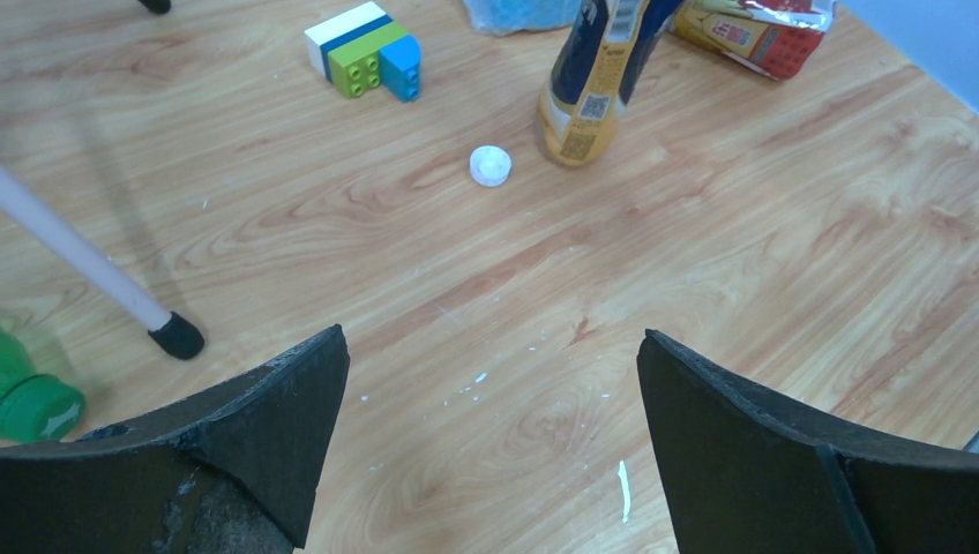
To carry something from the green bottle at (42, 406) over to the white cap at (491, 164), which direction in the camera image does the arm travel, right or left? right
If a robot used the white cap at (491, 164)'s position as its estimate of where the green bottle at (42, 406) is, which way would that estimate be off in the image, right or left? right
Of the statements the white cap at (491, 164) is nearer or the green bottle at (42, 406) is nearer, regarding closeness to the lens, which one holds? the green bottle is nearer
